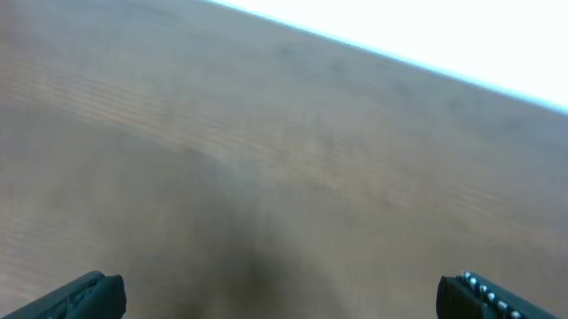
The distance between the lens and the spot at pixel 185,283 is 278 millimeters.
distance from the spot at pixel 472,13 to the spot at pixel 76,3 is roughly 602 millimeters
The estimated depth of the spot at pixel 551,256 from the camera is 398 millimeters.
